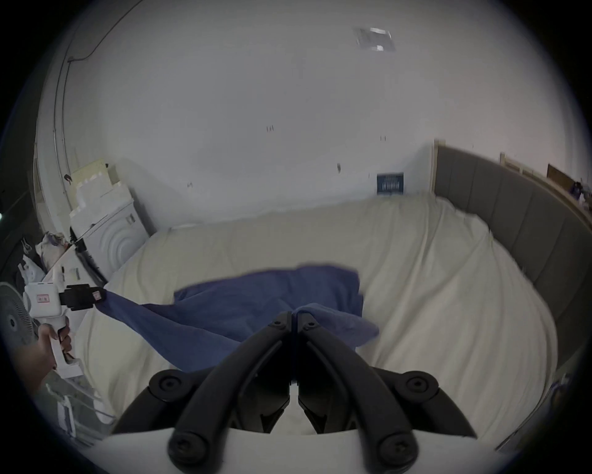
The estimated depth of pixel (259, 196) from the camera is 104.8 cm.
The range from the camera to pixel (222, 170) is 97.4 cm.
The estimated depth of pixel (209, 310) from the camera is 40.4 cm.
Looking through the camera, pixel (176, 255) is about 73.9 cm away.
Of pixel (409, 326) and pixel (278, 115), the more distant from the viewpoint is pixel (278, 115).
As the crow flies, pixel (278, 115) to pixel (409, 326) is 103.0 cm.
